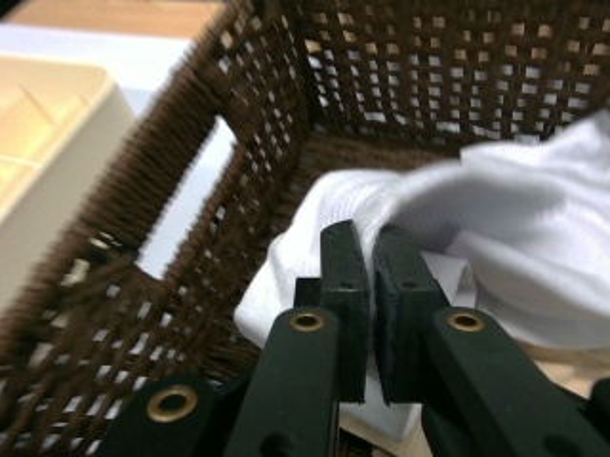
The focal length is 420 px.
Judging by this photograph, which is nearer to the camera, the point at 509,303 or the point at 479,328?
the point at 479,328

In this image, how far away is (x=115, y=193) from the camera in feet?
0.472

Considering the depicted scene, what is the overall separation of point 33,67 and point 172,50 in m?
0.139

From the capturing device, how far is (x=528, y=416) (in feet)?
0.158

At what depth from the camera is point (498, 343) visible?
62 millimetres

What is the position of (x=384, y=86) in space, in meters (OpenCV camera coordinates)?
(0.050, -0.089, 0.256)

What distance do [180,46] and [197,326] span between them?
1.027ft

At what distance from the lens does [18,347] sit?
4.80 inches

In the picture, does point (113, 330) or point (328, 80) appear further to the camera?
point (328, 80)

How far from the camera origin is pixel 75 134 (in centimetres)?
23.8

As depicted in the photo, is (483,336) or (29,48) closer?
(483,336)

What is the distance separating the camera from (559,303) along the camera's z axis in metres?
0.141

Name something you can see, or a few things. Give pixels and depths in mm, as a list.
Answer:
- cloth (582, 366): 173 mm

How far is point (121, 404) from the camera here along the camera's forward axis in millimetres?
161

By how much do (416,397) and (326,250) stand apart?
0.036 m

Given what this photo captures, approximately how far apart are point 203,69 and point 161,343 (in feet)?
0.381

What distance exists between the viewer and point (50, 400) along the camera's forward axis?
0.441 feet

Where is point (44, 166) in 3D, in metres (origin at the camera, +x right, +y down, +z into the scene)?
(-0.137, -0.033, 0.225)
